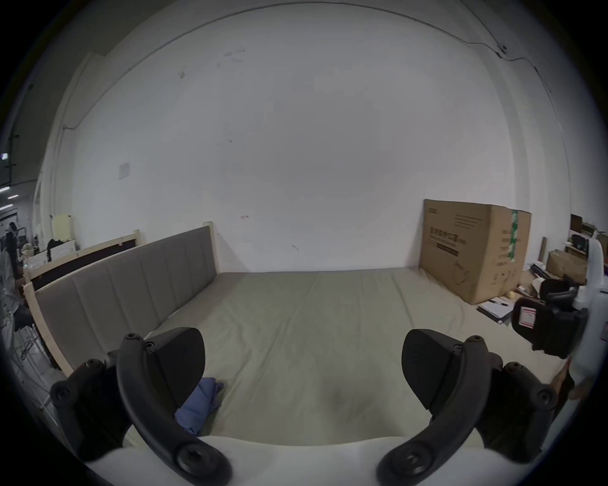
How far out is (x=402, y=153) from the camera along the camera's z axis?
1.02 m

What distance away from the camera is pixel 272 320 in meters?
0.69

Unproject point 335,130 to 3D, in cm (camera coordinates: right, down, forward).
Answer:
(20.4, -74.2, 101.4)

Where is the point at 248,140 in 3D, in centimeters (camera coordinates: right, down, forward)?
(-37.9, -69.6, 105.2)

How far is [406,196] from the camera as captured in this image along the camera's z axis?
1.09 metres

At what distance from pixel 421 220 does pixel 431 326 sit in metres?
0.83

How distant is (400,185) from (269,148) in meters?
0.92

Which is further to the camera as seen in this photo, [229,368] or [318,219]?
[318,219]

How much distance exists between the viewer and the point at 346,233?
1171 mm

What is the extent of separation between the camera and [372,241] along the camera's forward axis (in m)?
1.17

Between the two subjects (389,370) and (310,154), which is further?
(310,154)

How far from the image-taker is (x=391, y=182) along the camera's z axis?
107.4 centimetres

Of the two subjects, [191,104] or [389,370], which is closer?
[389,370]

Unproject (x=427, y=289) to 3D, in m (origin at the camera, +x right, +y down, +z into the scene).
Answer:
(0.688, 0.252, 0.831)

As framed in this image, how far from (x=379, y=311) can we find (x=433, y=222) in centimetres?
74.6

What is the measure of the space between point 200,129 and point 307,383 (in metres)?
1.60

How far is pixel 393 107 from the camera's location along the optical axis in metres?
0.93

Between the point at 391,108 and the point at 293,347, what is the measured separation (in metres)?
1.51

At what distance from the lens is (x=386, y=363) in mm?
429

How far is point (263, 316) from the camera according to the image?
0.72m

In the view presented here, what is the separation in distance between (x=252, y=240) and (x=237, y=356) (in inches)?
32.79
